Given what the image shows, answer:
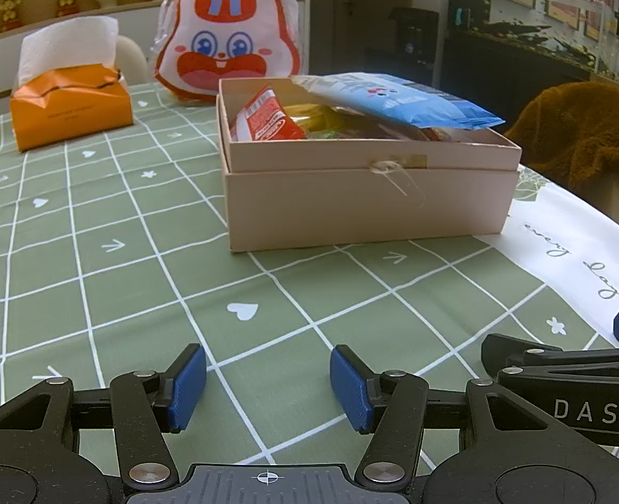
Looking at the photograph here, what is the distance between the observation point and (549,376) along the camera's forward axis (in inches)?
4.28

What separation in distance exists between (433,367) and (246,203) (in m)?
0.130

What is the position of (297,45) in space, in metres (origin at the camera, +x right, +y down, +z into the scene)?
(-0.011, -0.285, 0.499)

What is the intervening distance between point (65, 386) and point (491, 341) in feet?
0.542

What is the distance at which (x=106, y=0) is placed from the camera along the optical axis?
1100mm

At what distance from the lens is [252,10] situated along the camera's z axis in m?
0.458

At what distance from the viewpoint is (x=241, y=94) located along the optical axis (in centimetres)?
35.6

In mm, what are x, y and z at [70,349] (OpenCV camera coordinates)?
(-112, 46, 160)

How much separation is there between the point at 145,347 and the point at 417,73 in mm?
2370

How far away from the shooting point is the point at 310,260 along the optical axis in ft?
0.757

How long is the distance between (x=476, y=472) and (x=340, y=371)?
78 millimetres

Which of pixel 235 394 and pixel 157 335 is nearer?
pixel 235 394

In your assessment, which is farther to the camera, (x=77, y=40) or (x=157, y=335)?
(x=77, y=40)

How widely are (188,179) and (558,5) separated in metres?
2.399

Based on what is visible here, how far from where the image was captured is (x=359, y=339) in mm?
180

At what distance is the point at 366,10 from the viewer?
240.7 centimetres

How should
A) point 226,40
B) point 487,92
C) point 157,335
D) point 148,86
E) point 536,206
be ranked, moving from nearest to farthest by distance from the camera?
point 157,335 < point 536,206 < point 226,40 < point 148,86 < point 487,92

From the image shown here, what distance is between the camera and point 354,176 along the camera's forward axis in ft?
0.726

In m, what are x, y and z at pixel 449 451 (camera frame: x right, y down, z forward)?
(0.056, 0.075, 0.133)

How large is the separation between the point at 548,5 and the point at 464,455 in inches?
97.16

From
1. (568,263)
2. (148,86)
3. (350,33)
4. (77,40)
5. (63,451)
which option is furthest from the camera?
(350,33)

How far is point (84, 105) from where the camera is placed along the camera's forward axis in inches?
15.60

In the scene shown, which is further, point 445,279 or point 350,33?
point 350,33
